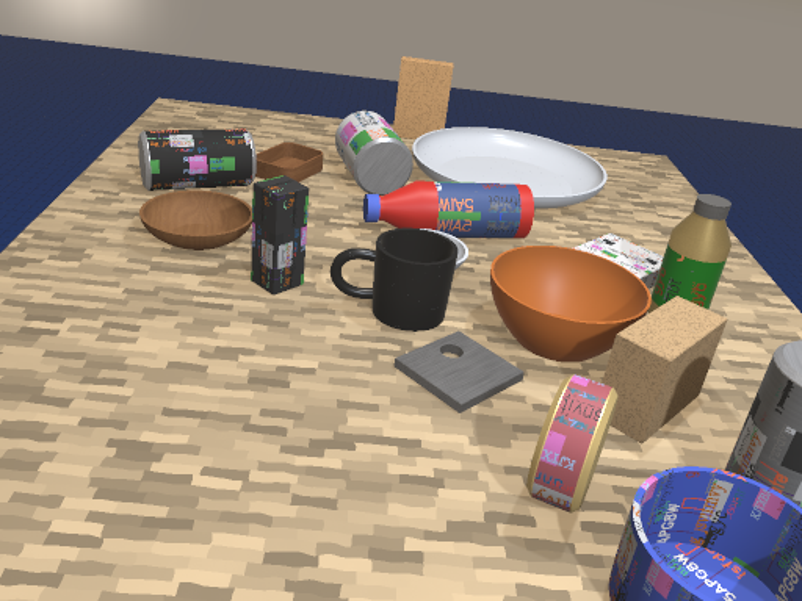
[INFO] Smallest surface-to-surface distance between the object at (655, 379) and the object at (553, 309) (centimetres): 1.4 centimeters
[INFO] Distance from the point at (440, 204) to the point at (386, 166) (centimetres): 13.2 centimeters
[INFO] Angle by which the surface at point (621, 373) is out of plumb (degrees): 0°
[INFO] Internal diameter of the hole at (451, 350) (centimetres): 2.0 centimeters
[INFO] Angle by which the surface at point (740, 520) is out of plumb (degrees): 1°
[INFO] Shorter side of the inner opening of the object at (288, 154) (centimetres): 5.6 centimeters
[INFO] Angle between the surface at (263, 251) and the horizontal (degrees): 90°
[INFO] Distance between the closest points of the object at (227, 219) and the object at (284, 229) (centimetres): 4.7 centimeters
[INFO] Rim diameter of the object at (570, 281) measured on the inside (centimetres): 13.3 centimeters
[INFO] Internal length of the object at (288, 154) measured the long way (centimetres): 8.0 centimeters
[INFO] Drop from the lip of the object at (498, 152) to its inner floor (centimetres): 3.0 centimeters
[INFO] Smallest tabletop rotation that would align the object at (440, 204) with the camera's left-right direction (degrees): 12°
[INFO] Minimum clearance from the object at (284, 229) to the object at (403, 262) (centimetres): 4.2 centimeters
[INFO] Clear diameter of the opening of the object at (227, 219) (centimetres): 10.4 centimeters
